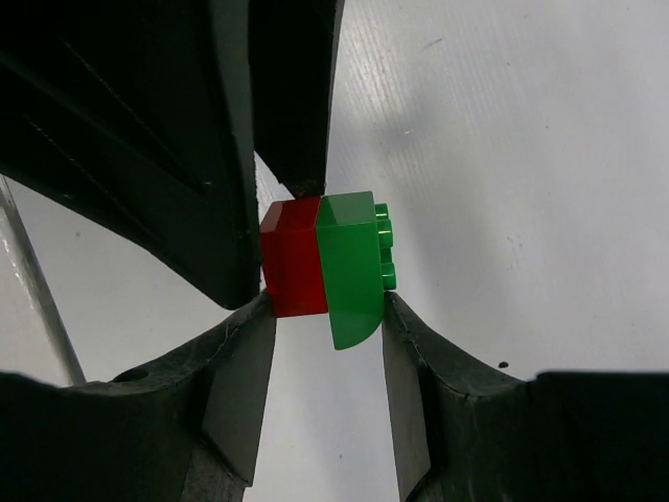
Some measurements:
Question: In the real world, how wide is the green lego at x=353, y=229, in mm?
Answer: 23

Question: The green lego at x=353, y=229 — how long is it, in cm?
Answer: 5.0

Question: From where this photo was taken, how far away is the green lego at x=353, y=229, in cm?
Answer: 12.5

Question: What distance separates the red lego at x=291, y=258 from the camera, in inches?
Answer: 5.1

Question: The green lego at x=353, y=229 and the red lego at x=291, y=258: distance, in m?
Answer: 0.022

